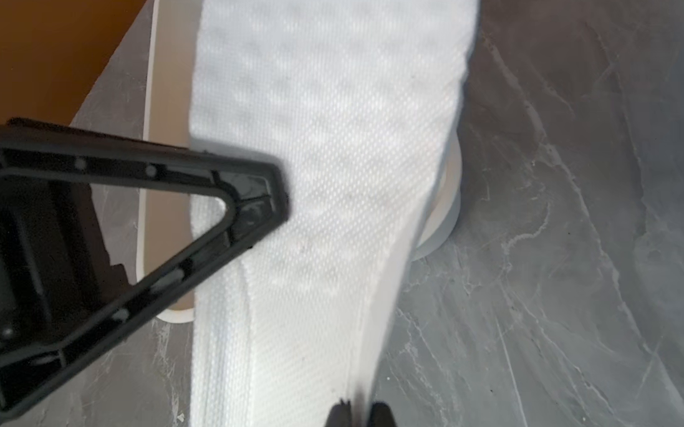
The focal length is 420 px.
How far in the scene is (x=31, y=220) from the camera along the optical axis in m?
0.108

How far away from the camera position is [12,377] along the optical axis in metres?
0.106

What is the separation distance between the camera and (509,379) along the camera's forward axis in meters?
0.255

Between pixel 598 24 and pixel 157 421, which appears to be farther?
pixel 157 421

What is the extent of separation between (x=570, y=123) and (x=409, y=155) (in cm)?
23.6

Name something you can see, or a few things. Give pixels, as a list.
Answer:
- box (160,82)

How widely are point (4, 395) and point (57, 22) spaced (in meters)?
0.581

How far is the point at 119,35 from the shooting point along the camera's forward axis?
0.591 meters

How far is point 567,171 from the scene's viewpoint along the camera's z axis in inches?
10.61

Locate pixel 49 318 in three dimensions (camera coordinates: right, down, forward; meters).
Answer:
(-0.074, 0.024, 0.111)

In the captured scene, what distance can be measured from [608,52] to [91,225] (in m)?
0.317

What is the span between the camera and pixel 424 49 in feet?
0.299

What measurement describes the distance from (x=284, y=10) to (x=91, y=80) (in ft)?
1.968

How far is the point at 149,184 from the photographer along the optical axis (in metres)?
0.112

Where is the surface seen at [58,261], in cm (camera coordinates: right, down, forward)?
(-7.4, 1.1, 11.4)

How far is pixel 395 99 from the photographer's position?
9.3 cm

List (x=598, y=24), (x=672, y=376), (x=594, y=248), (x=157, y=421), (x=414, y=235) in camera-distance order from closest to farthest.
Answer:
(x=414, y=235) → (x=672, y=376) → (x=594, y=248) → (x=598, y=24) → (x=157, y=421)

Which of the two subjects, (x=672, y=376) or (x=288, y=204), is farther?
(x=672, y=376)
